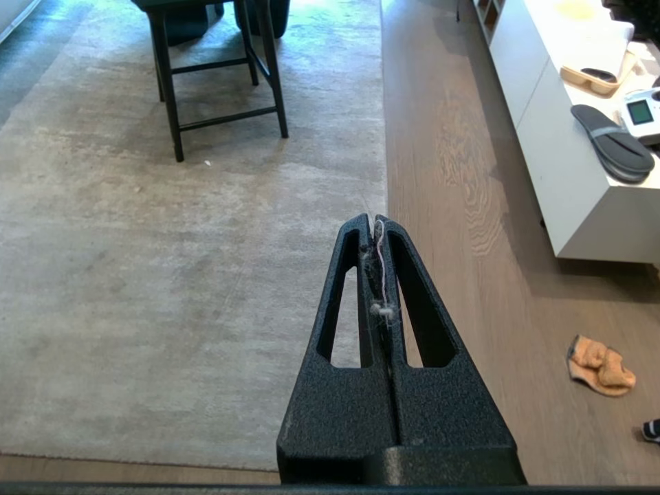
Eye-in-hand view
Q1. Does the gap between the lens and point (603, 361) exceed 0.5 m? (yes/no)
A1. yes

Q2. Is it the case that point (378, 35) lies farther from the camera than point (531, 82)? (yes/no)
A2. yes

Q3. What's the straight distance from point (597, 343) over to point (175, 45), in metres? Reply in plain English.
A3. Straight line: 2.05 m.

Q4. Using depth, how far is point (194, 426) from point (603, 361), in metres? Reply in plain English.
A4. It's about 1.08 m.

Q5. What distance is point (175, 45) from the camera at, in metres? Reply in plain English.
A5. I'd estimate 2.06 m.

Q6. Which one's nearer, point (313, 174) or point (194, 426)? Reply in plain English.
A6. Closer: point (194, 426)

